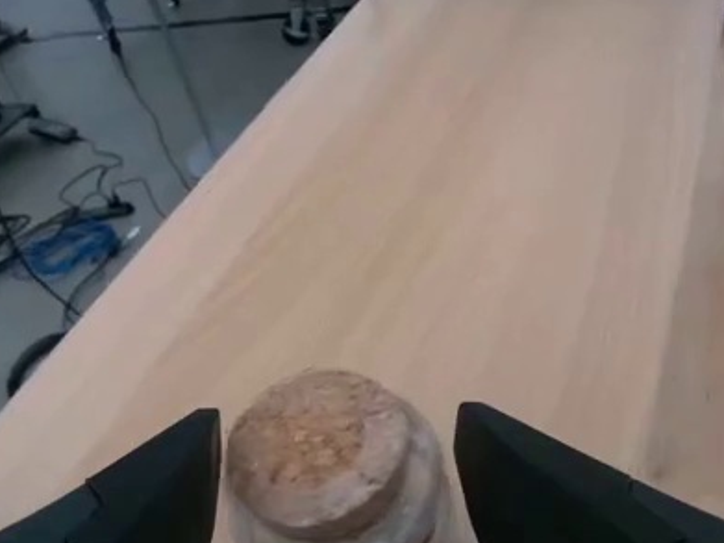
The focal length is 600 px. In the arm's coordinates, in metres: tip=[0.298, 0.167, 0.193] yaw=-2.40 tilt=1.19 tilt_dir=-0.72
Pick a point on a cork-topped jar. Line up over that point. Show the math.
Cork-topped jar: at (334, 480)
Spot straight below the gripper: (347, 432)
Error right in the image ≈ 0.001 m
Error up in the image ≈ -0.020 m
Image right, in the arm's axes = (cos(yaw), sin(yaw)) = (cos(-2.40), sin(-2.40)) = (-0.737, -0.675)
Image up, in the arm's axes = (-sin(yaw), cos(yaw)) = (0.675, -0.737)
Move = error right × image right + error up × image up = 0.001 × (-0.737, -0.675) + (-0.020) × (0.675, -0.737) = (-0.014, 0.014) m
New position = tip + move = (0.298, 0.167) + (-0.014, 0.014) = (0.284, 0.181) m
Distance to move = √((-0.014)² + 0.014²) = 0.01980 m
Lined up before moving (within 0.02 m)? 0.01980 < 0.02, so yes
